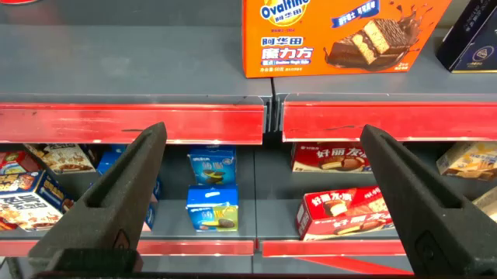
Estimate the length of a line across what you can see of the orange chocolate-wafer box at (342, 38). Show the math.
Actual size: about 17.5 cm
Opposite edges: (243, 38), (427, 38)
Size in pixels = 427 - 243 = 184 px
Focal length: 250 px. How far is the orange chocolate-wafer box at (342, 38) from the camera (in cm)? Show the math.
Depth = focal length * actual size / size in pixels = 250 * 17.5 / 184 = 23.8 cm
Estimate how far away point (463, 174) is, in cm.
62.9
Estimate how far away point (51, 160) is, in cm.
61.5
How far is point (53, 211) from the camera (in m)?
0.502
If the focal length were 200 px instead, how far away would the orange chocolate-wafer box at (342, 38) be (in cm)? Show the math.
Depth = focal length * actual size / size in pixels = 200 * 17.5 / 184 = 19.0 cm
